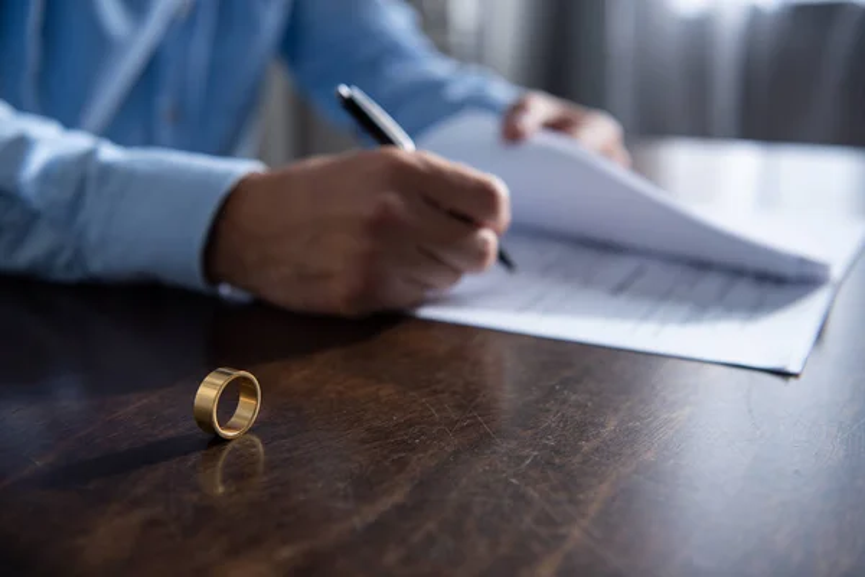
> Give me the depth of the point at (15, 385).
54.4 centimeters
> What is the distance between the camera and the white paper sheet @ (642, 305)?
65.4 centimeters
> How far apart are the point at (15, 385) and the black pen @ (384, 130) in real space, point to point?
23.0 centimeters
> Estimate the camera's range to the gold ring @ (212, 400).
49.8 centimeters
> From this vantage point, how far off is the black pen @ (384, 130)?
68.9 centimeters
